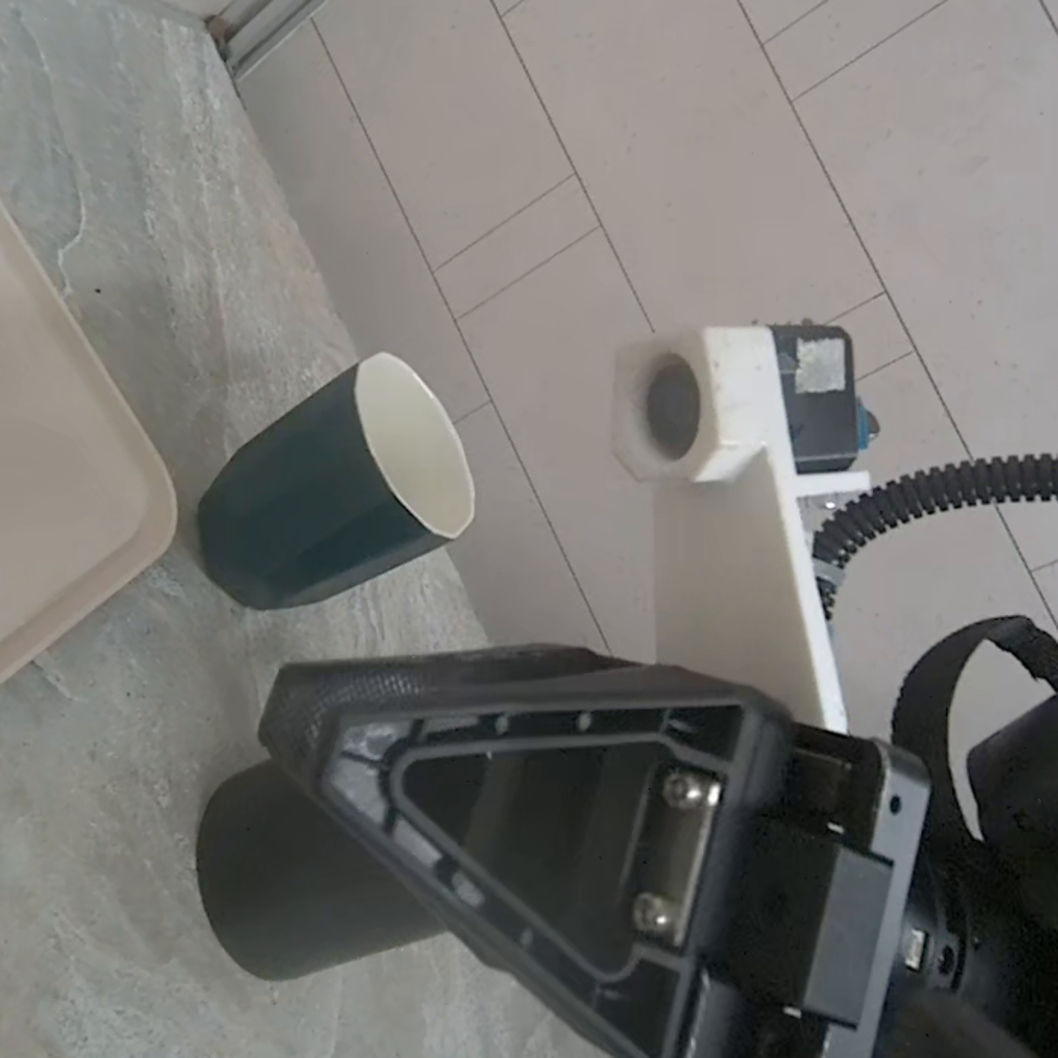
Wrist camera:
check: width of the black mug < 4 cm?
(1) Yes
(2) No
(2) No

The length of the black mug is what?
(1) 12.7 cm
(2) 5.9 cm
(1) 12.7 cm

